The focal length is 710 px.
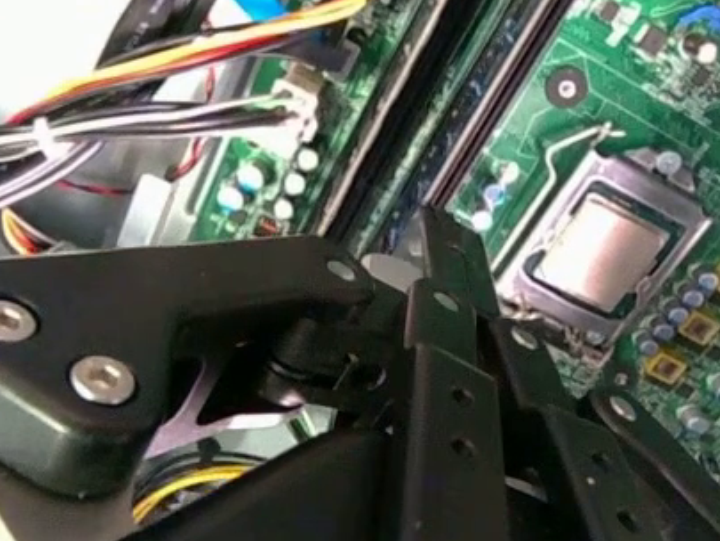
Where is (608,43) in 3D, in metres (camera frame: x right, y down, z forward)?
(0.069, -0.063, 0.194)

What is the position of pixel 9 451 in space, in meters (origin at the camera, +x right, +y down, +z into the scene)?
(-0.036, 0.018, 0.072)

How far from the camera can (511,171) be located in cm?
21.4

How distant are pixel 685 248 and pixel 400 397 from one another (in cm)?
15.5

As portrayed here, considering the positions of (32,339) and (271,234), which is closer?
(32,339)

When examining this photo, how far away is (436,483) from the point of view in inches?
2.98

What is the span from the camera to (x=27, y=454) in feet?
0.234

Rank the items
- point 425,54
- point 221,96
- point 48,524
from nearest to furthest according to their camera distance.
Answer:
point 48,524
point 425,54
point 221,96

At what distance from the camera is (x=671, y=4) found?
0.188 meters

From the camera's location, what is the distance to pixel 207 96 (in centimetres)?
22.0

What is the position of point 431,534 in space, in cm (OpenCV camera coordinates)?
(0.7, 2.6, 6.8)

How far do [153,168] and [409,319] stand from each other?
14.9 centimetres

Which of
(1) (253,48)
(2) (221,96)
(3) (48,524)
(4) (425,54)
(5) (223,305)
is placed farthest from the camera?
(2) (221,96)

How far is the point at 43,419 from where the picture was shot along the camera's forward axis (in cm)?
6.9

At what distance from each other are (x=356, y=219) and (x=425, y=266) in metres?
0.077

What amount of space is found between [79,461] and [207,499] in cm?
1.3

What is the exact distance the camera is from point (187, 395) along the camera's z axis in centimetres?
10.0

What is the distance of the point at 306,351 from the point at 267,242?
19 mm

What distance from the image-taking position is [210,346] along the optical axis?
3.93 inches

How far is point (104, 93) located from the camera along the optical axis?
6.36 inches

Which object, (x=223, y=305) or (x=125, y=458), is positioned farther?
(x=223, y=305)

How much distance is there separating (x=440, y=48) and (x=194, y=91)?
0.256ft
